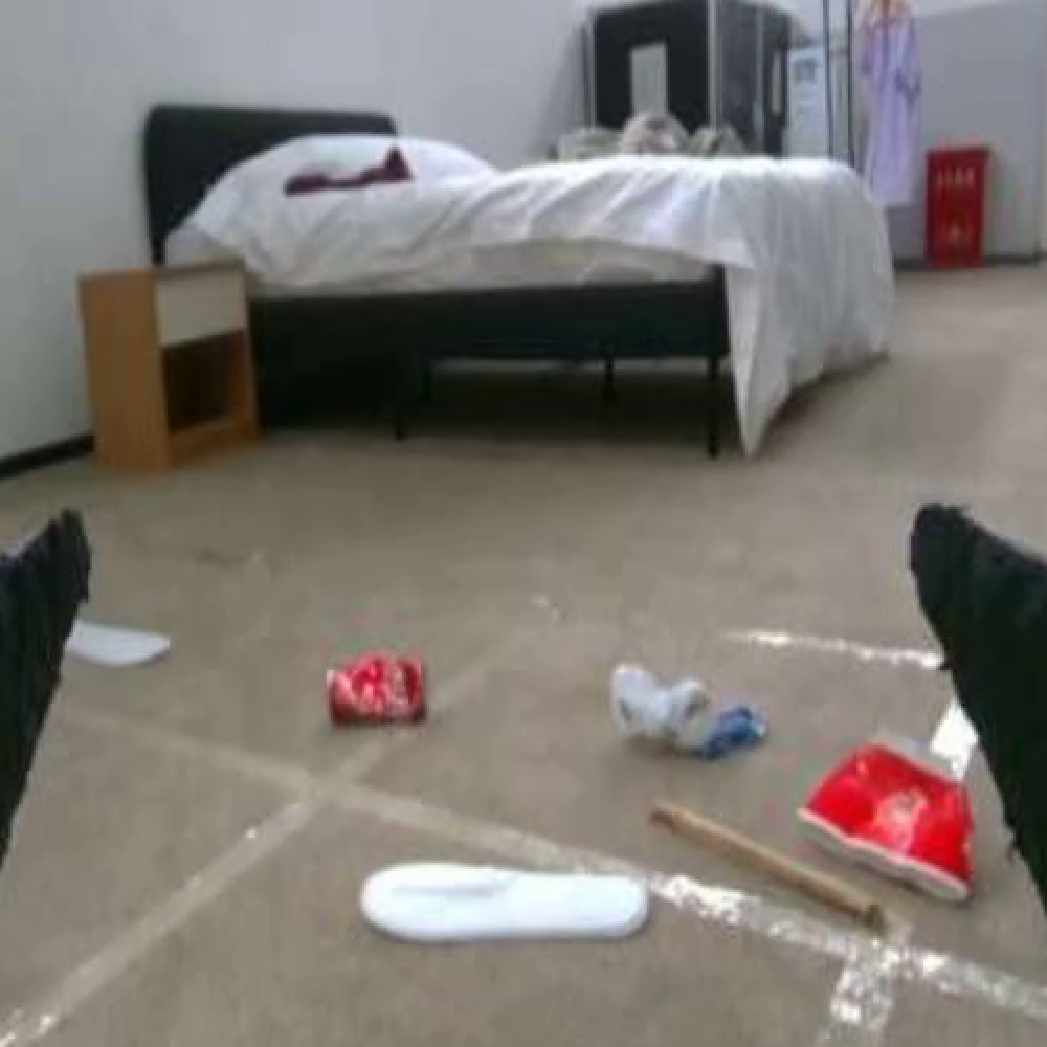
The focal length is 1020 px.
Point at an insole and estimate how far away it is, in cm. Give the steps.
Pixel: (505, 901)
Endpoints: (359, 902), (650, 902)
Apparent size = 650 − 359 = 291 px
Physical size ≈ 27.9 cm
Depth = focal length × physical size ÷ apparent size = 1020 × 27.9 ÷ 291 = 97.8 cm
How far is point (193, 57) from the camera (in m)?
3.646
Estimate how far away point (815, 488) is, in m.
2.176
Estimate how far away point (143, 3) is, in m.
3.458
